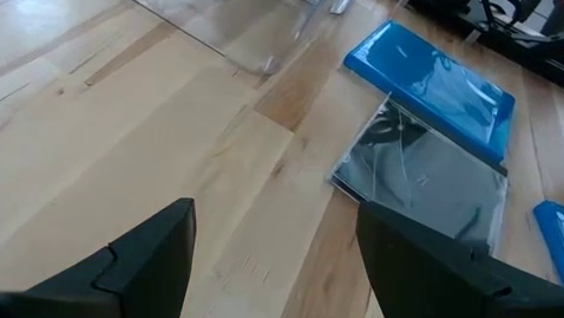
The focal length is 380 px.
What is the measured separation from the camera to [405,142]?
35.2 centimetres

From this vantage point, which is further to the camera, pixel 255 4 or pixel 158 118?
pixel 255 4

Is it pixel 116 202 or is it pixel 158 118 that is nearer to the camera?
pixel 116 202

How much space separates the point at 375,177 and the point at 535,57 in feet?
1.405

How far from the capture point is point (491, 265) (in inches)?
2.84

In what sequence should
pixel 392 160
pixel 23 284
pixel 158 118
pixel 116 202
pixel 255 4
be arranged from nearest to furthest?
pixel 23 284, pixel 116 202, pixel 158 118, pixel 392 160, pixel 255 4

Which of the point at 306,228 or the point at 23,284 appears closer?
the point at 23,284

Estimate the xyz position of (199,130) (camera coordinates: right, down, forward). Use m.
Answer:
(-0.060, -0.021, 0.272)

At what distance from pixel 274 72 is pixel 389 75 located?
5.04 inches

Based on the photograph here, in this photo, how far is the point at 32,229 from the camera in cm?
18.7

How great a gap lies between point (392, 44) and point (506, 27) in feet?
0.826

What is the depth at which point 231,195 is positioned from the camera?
0.811ft

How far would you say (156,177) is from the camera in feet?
0.769

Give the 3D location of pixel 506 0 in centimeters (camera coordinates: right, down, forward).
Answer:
(34.6, -24.5, 61.4)

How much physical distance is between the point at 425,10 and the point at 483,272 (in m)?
0.587

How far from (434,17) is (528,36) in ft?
0.459

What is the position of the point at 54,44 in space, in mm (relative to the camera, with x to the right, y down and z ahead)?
(-171, -86, 271)

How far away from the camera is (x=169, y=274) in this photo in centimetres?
7.9

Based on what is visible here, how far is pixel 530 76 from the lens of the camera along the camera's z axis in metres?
0.572

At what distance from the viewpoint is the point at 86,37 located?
288mm

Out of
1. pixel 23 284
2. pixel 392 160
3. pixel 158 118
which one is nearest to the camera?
pixel 23 284

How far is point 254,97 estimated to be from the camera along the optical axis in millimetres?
317

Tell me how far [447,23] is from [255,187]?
465mm
